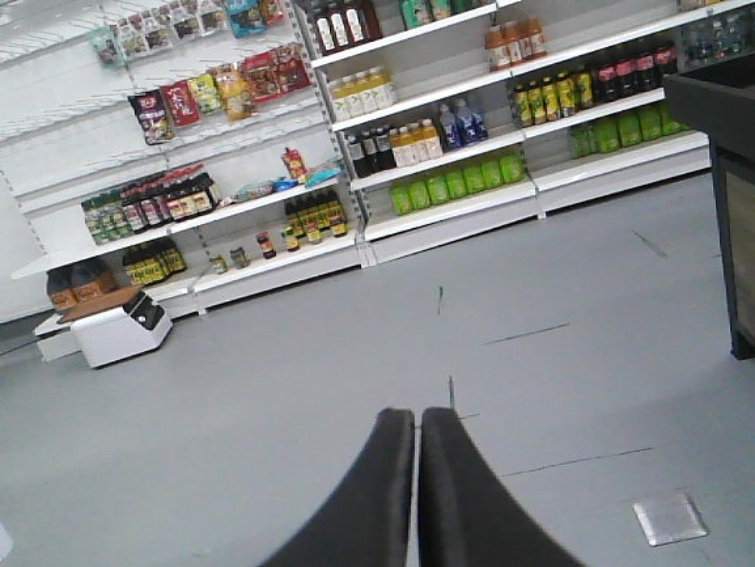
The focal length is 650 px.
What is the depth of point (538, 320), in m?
2.243
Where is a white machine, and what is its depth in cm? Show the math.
Position in the image: (118, 326)
Endpoints: (107, 295), (129, 355)
Size in the image = sqrt((129 - 107)^2 + (355 - 295)^2) = 64 px
Actual size: about 32.2 cm
Distance = focal length * actual size / size in the image = 650 * 32.2 / 64 = 327.0 cm
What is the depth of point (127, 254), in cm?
360.5
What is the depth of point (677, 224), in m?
2.648
